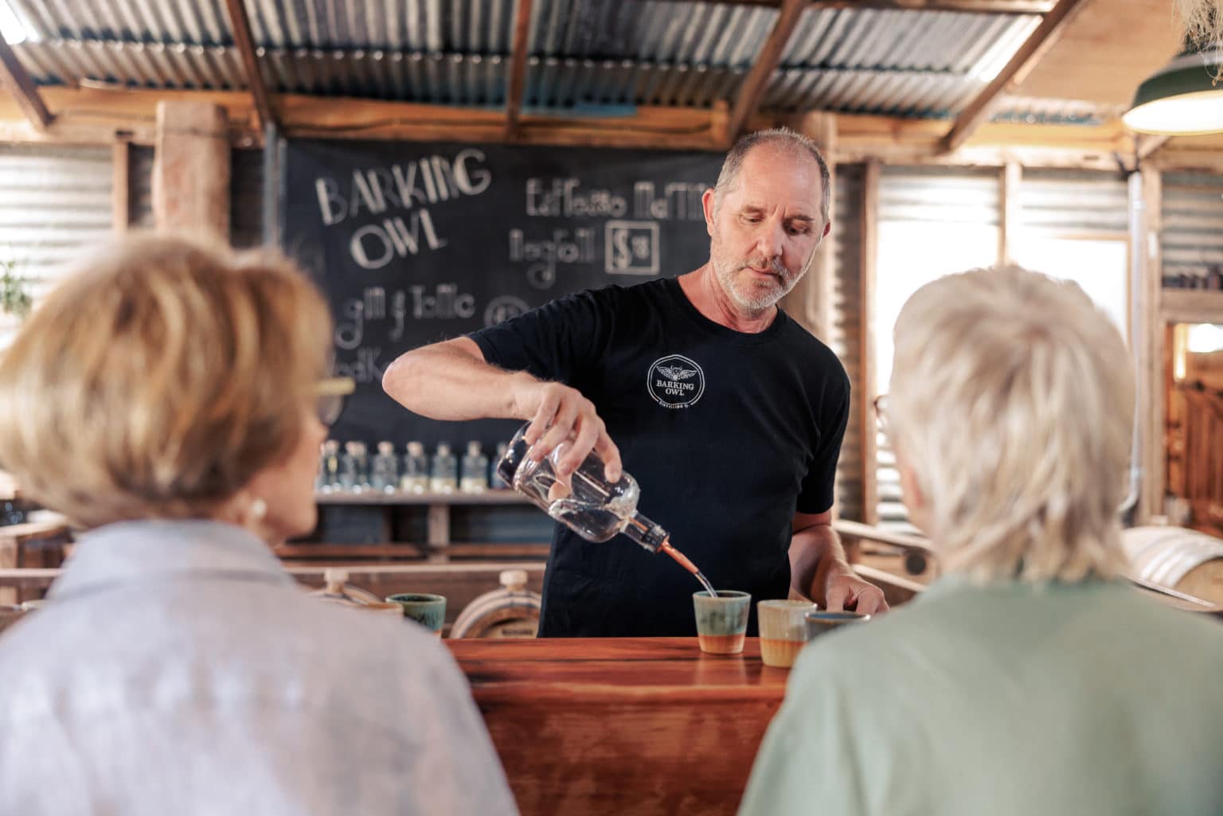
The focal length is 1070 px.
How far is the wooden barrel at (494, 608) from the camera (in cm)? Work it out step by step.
Edge pixels: (449, 631), (538, 631)
True size ≈ 30.8 cm
Size in pixels = 538 - 449 = 89 px
Depth = focal length × true size / size in pixels = 1070 × 30.8 / 89 = 370.3 cm
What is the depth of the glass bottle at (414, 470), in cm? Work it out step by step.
Edge pixels: (414, 441), (414, 493)
True size ≈ 28.0 cm
Size in pixels = 493 - 441 = 52 px
Depth = focal length × true size / size in pixels = 1070 × 28.0 / 52 = 576.2 cm
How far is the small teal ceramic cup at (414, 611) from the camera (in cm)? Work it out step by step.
Edge pixels: (386, 598), (446, 605)
True size ≈ 9.7 cm
Size in pixels = √((446 - 386)² + (605 - 598)²) = 60 px
Depth = focal length × true size / size in pixels = 1070 × 9.7 / 60 = 173.0 cm
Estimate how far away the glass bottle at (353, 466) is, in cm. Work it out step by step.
Edge pixels: (353, 441), (355, 492)
True size ≈ 27.3 cm
Size in pixels = √((355 - 353)² + (492 - 441)²) = 51 px
Depth = focal length × true size / size in pixels = 1070 × 27.3 / 51 = 572.8 cm
